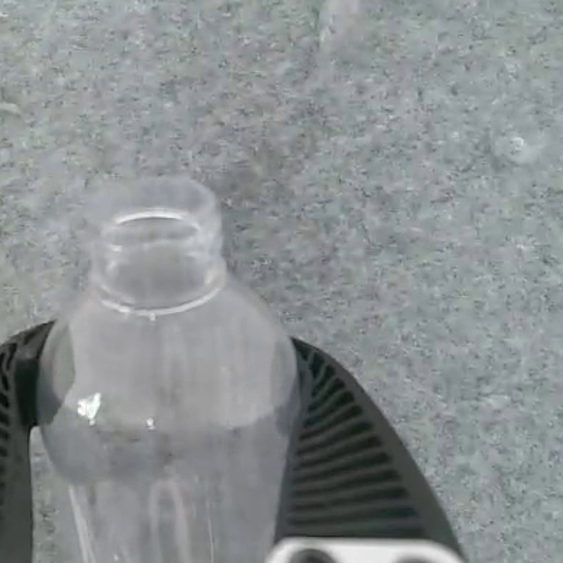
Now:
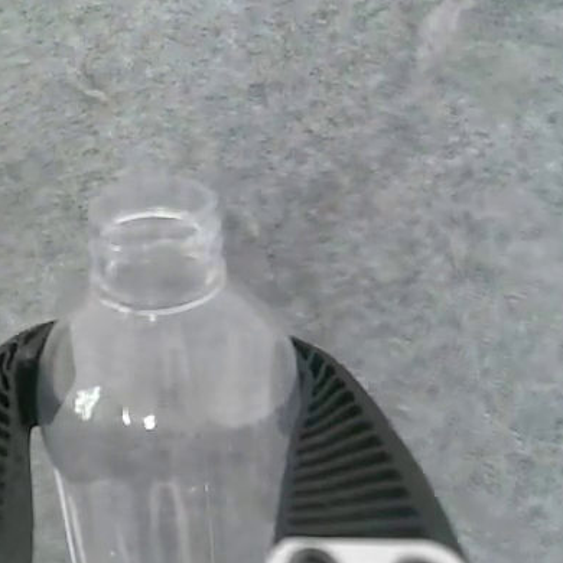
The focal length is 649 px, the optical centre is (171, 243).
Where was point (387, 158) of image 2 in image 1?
[298, 142]
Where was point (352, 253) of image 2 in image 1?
[271, 237]
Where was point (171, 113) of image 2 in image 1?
[84, 119]
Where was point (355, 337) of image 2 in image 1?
[279, 320]
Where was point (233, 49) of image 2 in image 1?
[141, 50]
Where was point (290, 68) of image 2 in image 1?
[198, 63]
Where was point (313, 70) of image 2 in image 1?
[222, 62]
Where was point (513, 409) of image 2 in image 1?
[435, 374]
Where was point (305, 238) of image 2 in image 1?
[224, 229]
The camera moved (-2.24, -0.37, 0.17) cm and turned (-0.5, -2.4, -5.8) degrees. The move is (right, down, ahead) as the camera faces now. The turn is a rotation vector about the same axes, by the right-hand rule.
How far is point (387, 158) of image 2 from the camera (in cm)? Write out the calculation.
In image 1: (298, 142)
Lens distortion: small
Corrected for the turn = (298, 142) rotated by (0.5, 2.4, 5.8) degrees = (337, 150)
Shift in x = 337 − 387 = -50 px
Pixels from centre = 337 − 171 = 166 px
Depth = (focal length × move right − pixels from centre × move ahead) ÷ shift = (649 × (-2.24) − 166 × 0.17) ÷ (-50) = (-1453.76 − 28.22) ÷ (-50) = -1481.98 ÷ (-50) = 29.6 cm
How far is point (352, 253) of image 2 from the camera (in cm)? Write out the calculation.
In image 1: (271, 237)
Lens distortion: small
Corrected for the turn = (271, 237) rotated by (0.5, 2.4, 5.8) degrees = (299, 243)
Shift in x = 299 − 352 = -53 px
Pixels from centre = 299 − 171 = 128 px
Depth = (focal length × move right − pixels from centre × move ahead) ÷ shift = (649 × (-2.24) − 128 × 0.17) ÷ (-53) = (-1453.76 − 21.76) ÷ (-53) = -1475.52 ÷ (-53) = 27.8 cm
